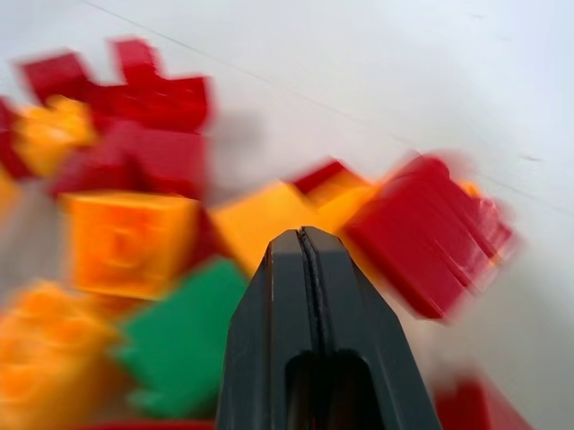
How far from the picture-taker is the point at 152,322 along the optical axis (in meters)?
0.098

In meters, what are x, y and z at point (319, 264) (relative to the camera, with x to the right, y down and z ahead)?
(0.008, 0.010, 0.071)

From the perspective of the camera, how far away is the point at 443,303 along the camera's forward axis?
0.095 metres

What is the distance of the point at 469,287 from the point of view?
98 millimetres

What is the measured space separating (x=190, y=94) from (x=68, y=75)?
5.8 cm

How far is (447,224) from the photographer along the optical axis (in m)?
0.105

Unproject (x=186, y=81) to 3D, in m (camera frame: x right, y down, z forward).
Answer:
(-0.047, -0.065, 0.172)

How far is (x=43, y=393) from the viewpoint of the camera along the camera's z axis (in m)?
0.093

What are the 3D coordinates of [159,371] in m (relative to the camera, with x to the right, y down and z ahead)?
(-0.031, 0.040, 0.090)

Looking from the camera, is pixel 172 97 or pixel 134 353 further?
pixel 172 97

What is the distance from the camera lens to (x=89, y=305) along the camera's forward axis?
10.9 centimetres

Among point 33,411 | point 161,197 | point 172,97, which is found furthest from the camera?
point 172,97

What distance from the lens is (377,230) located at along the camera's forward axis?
101mm

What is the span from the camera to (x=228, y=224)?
119mm

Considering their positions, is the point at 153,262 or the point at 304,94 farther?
the point at 304,94

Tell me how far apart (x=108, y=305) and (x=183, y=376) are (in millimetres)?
38

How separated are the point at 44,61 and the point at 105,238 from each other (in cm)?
11.8

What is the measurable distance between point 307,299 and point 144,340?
0.182ft

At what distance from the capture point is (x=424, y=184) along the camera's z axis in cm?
11.1

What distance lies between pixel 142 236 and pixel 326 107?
0.418 feet

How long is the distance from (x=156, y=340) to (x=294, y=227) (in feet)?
0.173

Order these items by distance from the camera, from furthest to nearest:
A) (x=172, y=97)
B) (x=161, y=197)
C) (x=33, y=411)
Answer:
1. (x=172, y=97)
2. (x=161, y=197)
3. (x=33, y=411)

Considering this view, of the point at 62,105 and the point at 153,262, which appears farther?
the point at 62,105
